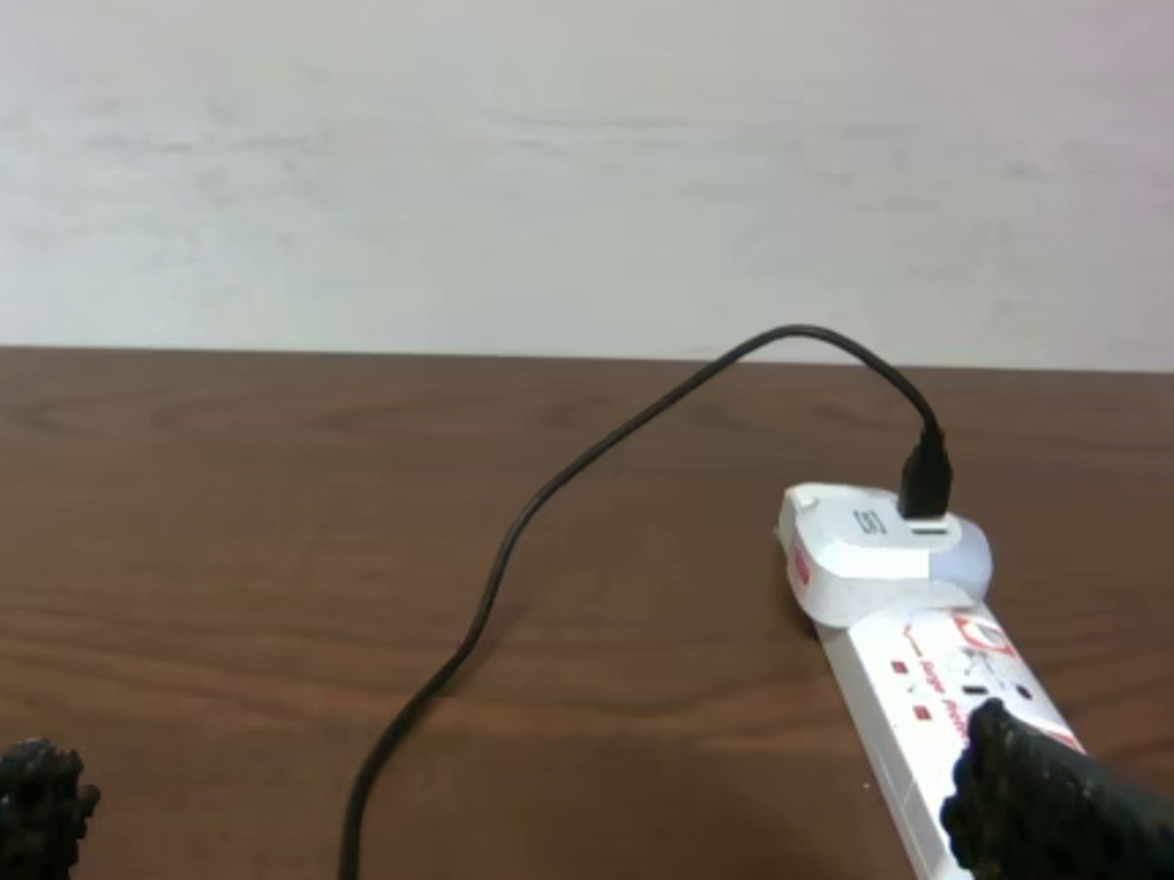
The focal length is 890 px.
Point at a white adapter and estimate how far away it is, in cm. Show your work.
Location: (889, 573)
Edge pixels: (851, 710), (1008, 642)
Apparent size = √((1008 − 851)² + (710 − 642)²) = 171 px
Actual size ≈ 6.6 cm
Depth = focal length × actual size / apparent size = 890 × 6.6 / 171 = 34.4 cm
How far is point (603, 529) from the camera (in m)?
0.437
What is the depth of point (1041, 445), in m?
0.514
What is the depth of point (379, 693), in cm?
33.9
